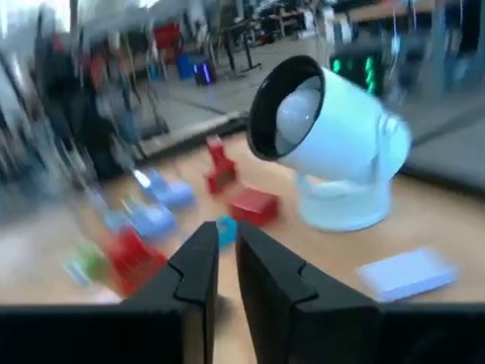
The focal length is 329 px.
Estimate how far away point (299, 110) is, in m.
0.34
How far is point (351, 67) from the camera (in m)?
3.32
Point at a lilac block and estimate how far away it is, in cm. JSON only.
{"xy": [406, 272], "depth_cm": 27.6}
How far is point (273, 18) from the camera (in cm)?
430.9
